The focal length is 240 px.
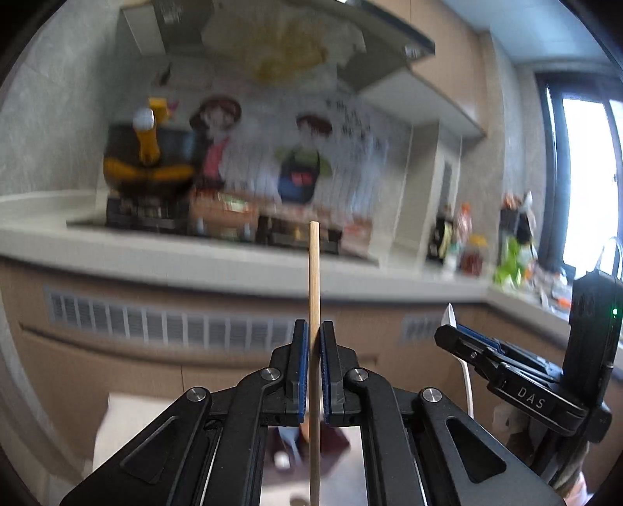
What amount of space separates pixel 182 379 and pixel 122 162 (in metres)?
0.458

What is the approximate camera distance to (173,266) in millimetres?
296

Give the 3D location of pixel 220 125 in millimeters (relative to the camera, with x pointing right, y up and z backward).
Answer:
(-338, 482, -762)

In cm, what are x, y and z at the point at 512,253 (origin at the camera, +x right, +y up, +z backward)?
(85.0, 0.8, -75.1)

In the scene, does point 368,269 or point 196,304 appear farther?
point 368,269

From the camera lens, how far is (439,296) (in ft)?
1.686

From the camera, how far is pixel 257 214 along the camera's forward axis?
2.938ft

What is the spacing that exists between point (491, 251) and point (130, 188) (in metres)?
1.247

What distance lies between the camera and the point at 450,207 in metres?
0.924

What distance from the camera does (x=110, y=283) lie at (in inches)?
10.95

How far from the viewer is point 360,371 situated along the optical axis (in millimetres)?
80

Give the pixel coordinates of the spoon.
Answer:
(451, 314)

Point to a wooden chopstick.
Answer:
(313, 272)

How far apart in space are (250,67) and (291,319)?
819 millimetres

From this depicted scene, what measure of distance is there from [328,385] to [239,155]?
35.19 inches

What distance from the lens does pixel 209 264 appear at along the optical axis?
315 mm

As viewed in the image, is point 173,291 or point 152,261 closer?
point 152,261

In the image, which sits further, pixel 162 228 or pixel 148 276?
pixel 162 228

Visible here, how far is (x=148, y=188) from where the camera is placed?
424 millimetres
